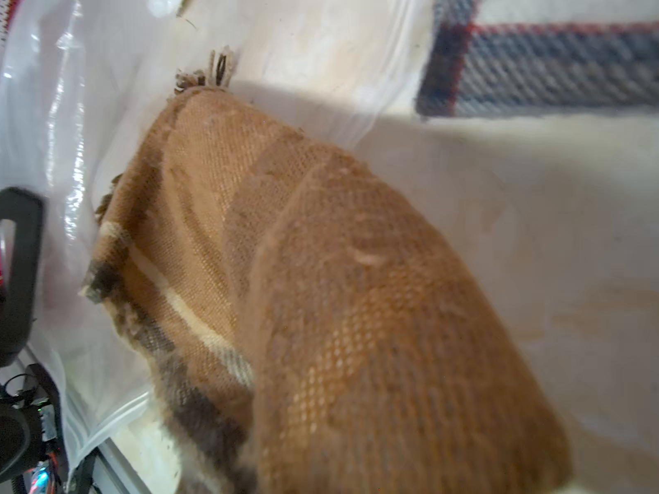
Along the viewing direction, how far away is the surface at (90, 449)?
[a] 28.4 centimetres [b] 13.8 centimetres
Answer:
[a]
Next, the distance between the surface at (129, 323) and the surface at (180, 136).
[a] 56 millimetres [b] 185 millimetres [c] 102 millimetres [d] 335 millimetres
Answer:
[c]
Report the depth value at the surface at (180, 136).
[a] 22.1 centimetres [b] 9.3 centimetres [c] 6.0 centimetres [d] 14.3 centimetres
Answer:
[d]
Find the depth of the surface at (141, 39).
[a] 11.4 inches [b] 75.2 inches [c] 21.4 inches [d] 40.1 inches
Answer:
[a]
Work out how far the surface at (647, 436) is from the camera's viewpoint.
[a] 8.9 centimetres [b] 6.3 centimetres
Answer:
[a]
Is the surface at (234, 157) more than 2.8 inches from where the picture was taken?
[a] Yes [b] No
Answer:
[a]
